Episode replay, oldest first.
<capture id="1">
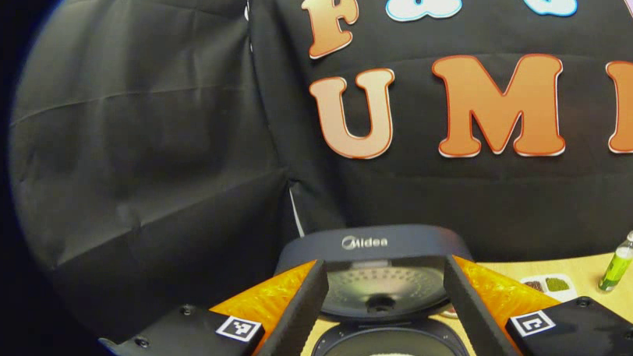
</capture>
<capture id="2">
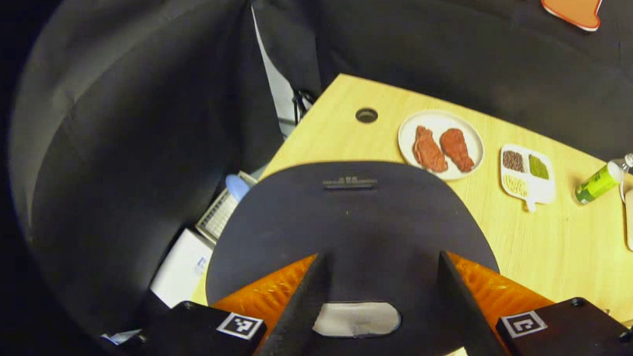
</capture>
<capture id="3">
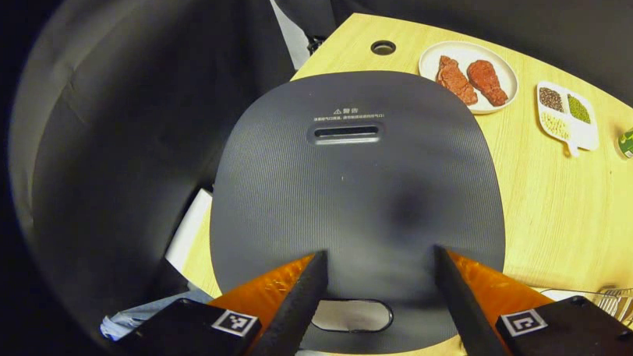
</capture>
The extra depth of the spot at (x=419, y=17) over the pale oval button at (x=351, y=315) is 33.0 centimetres.
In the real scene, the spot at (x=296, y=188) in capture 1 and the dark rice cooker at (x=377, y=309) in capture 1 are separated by 86.2 centimetres, point to point.
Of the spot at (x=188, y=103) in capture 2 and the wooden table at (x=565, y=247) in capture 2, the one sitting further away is the spot at (x=188, y=103) in capture 2.
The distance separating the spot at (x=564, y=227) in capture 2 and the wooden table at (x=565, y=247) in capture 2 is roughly 5.9 centimetres.
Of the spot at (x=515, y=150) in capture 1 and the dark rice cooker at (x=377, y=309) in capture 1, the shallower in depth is the dark rice cooker at (x=377, y=309) in capture 1.
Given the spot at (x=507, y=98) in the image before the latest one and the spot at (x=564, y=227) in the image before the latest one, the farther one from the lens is the spot at (x=507, y=98) in the image before the latest one.
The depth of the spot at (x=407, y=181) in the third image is 17.1 centimetres.
